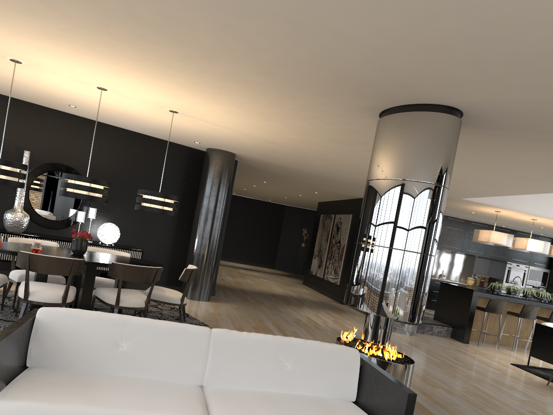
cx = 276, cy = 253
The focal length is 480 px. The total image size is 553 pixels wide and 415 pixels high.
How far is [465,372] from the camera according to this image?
6.70 meters

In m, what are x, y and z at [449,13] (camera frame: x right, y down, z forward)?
(0.92, -1.27, 2.52)

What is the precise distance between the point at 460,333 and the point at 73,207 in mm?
7532

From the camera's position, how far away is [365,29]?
2.88m

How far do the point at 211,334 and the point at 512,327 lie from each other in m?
9.23

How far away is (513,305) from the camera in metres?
10.2

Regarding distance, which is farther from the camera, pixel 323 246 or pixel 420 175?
pixel 323 246

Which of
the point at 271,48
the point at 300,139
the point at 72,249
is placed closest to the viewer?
the point at 271,48

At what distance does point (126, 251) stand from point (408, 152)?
525cm

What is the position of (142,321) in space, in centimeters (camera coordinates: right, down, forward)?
(-77, 39, 274)

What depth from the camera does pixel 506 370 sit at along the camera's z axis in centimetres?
736

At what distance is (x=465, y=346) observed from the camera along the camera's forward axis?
899cm

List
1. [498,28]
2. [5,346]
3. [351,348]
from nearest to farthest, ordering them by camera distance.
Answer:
[5,346]
[498,28]
[351,348]

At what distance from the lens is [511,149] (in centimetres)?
496

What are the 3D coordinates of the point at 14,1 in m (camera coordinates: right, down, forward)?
(-1.90, -1.82, 3.45)

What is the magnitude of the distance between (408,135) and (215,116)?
2.76m

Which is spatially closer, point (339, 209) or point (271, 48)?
point (271, 48)

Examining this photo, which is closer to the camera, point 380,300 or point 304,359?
point 304,359

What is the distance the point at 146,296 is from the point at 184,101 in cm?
232

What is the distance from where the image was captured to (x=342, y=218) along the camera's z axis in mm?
13069

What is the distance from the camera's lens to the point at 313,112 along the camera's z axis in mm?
4947

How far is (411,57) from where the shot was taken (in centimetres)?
315

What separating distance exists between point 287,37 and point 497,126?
87.5 inches
